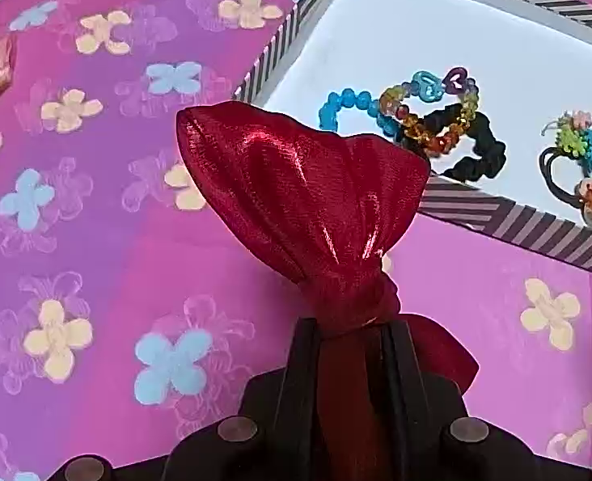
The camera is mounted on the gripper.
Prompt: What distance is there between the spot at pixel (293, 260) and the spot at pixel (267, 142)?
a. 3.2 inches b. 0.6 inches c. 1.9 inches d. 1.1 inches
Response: d. 1.1 inches

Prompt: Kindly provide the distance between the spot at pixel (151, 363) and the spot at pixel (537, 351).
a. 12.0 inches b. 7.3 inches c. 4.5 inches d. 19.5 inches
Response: b. 7.3 inches

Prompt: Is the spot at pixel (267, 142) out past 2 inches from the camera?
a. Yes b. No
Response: a. Yes

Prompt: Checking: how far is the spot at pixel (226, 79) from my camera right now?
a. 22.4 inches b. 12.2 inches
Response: b. 12.2 inches

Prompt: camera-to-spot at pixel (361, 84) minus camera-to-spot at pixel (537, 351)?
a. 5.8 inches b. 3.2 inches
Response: b. 3.2 inches

